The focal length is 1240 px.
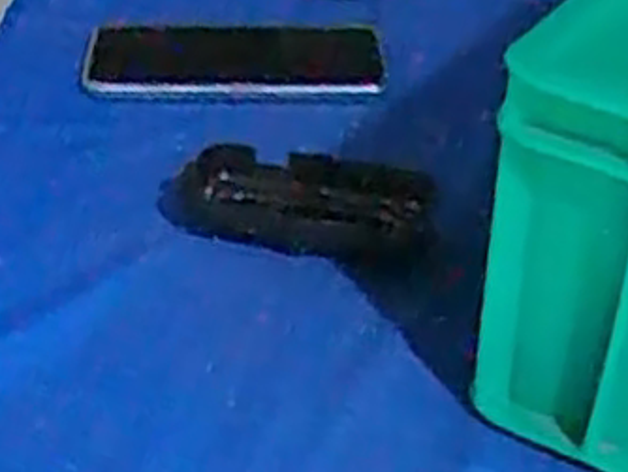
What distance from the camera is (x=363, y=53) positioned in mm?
682

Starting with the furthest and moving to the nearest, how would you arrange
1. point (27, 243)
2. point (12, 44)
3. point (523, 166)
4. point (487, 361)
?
point (12, 44), point (27, 243), point (487, 361), point (523, 166)

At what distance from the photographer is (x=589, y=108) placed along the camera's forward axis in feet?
1.218

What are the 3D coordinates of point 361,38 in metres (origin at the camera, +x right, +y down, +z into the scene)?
(0.026, -0.110, 0.695)

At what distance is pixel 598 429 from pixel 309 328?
0.121 metres

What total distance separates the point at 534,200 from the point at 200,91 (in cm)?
27.3

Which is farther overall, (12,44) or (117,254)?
(12,44)

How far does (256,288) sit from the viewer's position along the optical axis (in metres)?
0.529

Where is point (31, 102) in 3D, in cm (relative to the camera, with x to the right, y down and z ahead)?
(-14.7, -6.9, 63.0)

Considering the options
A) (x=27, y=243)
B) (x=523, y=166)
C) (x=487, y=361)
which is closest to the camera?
(x=523, y=166)

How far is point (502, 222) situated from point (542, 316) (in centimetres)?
3.9

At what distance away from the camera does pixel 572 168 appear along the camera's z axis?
0.393 metres

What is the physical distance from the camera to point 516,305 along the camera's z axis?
1.458 feet

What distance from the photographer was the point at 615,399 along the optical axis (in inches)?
17.41

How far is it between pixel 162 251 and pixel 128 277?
2.1cm

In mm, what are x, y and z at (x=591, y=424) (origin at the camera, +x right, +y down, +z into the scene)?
(97, 66, 446)

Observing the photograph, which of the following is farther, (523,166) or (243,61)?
(243,61)

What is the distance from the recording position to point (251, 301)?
1.717ft

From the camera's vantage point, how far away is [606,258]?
410mm

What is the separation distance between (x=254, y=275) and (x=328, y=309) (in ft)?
0.139

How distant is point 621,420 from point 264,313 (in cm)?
15.0

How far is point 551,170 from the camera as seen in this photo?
398 millimetres
